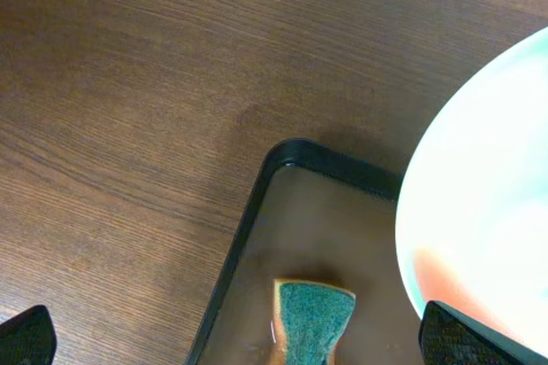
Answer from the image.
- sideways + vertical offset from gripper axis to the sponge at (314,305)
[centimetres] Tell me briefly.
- The gripper should go 5.0 centimetres right and 10.3 centimetres down.
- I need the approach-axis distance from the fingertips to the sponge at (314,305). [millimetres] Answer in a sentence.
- Measured along the approach axis, the fingertips are short of the sponge at (314,305) by 117 millimetres.
